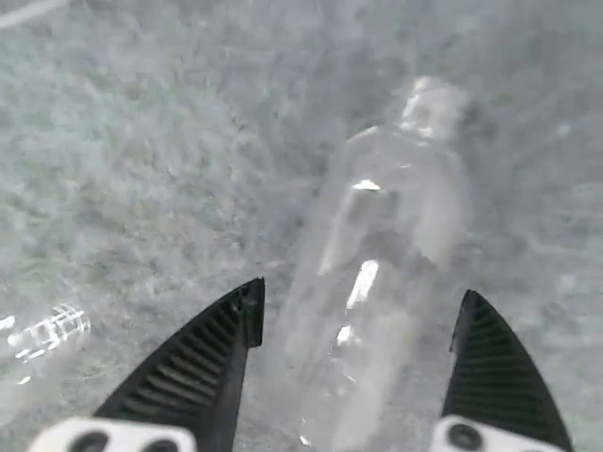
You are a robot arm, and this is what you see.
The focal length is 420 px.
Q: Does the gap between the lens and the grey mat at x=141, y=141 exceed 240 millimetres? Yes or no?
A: No.
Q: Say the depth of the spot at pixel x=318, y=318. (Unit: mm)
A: Depth: 168 millimetres.
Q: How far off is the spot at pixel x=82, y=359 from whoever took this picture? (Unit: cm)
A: Roughly 17.0 centimetres.
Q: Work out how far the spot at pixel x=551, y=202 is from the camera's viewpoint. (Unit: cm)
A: The depth is 15.5 centimetres.
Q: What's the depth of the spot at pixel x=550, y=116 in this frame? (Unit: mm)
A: I'd say 145 millimetres.
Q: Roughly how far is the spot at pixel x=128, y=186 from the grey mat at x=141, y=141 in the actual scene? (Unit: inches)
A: Approximately 0.7 inches.
